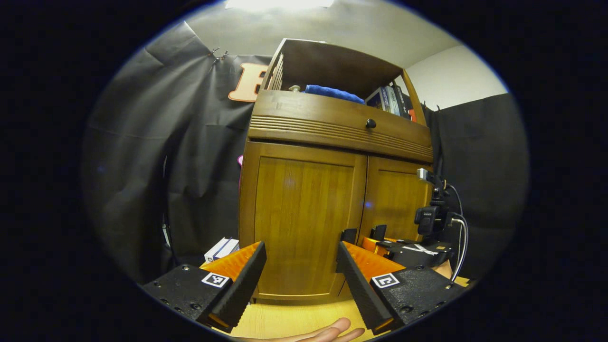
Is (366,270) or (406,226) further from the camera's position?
(406,226)

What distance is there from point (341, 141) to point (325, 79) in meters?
0.57

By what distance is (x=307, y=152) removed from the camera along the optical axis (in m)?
0.31

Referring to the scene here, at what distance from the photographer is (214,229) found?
60.6cm

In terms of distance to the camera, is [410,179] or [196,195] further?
[196,195]

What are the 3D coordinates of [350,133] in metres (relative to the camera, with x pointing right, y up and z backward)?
(0.107, 0.103, -0.321)

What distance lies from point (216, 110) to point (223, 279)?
79.0 centimetres

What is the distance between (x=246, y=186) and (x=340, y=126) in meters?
0.25

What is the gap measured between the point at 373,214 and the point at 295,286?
0.960 ft

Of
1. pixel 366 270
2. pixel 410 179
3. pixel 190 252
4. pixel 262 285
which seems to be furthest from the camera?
pixel 190 252

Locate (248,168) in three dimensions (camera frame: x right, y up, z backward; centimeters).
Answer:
(-10.8, 1.2, -28.4)

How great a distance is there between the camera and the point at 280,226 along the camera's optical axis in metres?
0.29

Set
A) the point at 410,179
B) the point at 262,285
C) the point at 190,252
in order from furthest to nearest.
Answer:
the point at 190,252
the point at 410,179
the point at 262,285

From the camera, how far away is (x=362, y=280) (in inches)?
2.80

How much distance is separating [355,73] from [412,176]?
60.7 cm

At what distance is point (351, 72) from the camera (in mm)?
556

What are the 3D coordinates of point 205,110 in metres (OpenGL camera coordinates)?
(-0.480, 0.355, -0.575)

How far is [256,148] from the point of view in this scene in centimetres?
29.0

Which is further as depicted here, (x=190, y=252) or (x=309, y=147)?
(x=190, y=252)

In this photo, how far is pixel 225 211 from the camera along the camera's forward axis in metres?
0.63

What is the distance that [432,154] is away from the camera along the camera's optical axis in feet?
1.16

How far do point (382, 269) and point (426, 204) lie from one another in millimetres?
420

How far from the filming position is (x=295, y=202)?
0.30 meters
